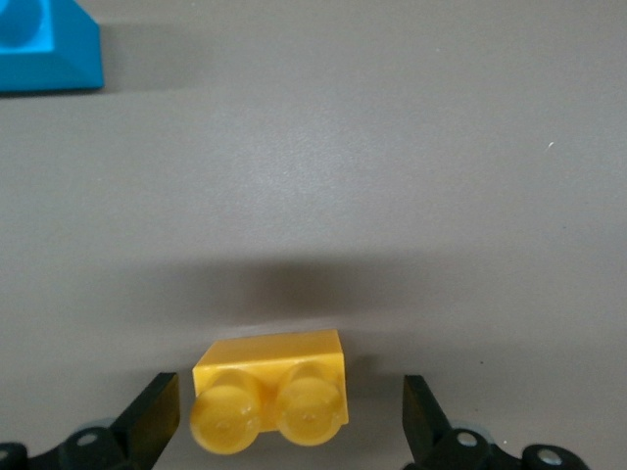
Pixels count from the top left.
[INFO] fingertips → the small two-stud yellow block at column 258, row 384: 1.5 centimetres.
